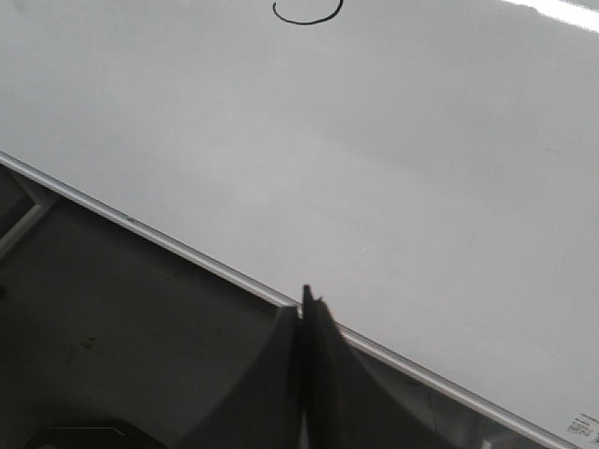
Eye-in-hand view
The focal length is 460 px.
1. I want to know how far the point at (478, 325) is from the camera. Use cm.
43.0 cm.
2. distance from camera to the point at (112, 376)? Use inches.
45.3 in.
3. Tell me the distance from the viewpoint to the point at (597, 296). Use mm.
379 mm.
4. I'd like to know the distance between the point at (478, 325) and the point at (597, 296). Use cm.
9.9 cm.
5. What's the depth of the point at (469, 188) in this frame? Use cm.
38.7 cm.
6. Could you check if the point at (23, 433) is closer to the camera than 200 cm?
Yes.
